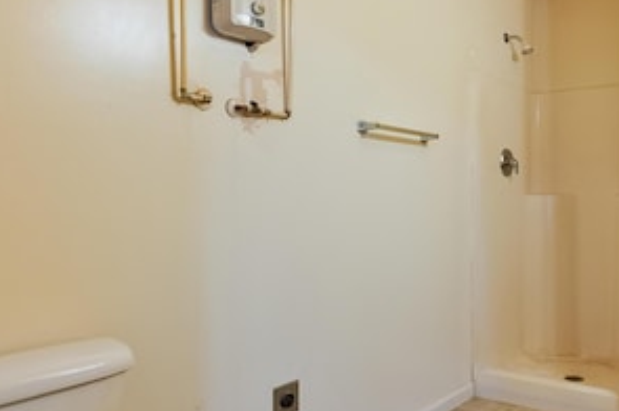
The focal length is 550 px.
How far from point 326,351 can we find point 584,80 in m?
2.29

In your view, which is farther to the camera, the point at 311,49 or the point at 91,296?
the point at 311,49

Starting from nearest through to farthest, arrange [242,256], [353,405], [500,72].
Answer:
[242,256] → [353,405] → [500,72]

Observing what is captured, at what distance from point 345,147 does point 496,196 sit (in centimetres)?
122

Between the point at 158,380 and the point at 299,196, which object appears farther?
the point at 299,196

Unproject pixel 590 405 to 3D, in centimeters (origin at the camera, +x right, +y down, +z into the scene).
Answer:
(131, 94, 235)

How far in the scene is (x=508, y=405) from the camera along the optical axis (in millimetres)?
2620

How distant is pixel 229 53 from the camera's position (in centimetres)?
172

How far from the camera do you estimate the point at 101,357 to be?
1298 millimetres

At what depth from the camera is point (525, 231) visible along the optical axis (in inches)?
123

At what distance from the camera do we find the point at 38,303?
1404 mm

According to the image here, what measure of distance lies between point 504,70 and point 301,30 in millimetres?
1574

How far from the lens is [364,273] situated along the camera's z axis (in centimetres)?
215

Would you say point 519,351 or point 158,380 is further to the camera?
point 519,351

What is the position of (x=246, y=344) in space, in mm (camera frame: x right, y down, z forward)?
(-167, 425, 1780)

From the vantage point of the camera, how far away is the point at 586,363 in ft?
9.48

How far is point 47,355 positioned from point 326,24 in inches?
51.9

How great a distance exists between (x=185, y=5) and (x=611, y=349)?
2.74m

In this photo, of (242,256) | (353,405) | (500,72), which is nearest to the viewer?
(242,256)

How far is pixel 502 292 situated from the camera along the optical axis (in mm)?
2943

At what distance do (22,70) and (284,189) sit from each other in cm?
76

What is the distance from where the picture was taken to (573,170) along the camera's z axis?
3.09m

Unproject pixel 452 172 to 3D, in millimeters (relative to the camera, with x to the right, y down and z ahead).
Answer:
(702, -157, 2601)
